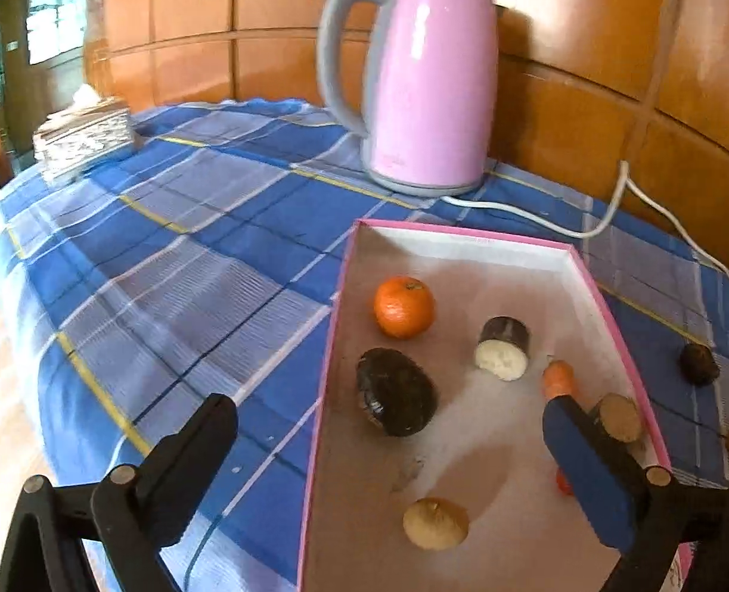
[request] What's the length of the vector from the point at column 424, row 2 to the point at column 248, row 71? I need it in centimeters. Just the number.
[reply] 52.8
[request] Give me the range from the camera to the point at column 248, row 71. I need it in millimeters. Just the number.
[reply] 637
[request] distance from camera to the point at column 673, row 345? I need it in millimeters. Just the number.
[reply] 245
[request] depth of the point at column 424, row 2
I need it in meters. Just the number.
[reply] 0.253
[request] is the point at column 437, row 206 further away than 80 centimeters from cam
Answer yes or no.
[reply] no
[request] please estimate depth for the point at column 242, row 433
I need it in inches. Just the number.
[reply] 7.1
